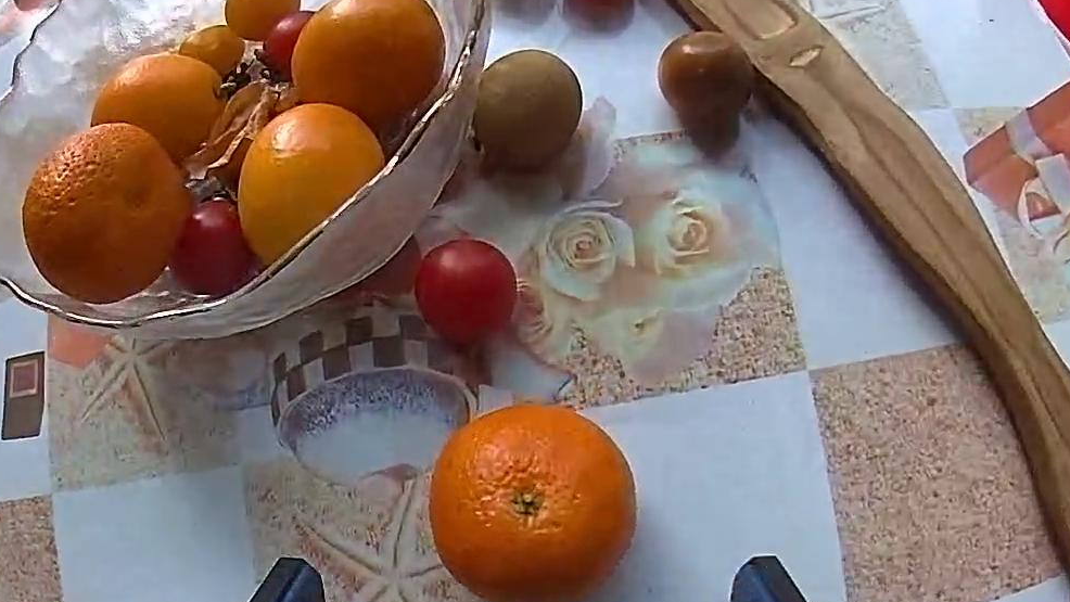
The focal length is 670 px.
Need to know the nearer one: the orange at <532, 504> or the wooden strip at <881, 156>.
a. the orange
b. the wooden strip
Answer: a
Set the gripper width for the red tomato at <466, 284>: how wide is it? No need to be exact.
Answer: 2 cm
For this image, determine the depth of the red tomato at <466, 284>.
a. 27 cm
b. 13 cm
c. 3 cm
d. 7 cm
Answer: b
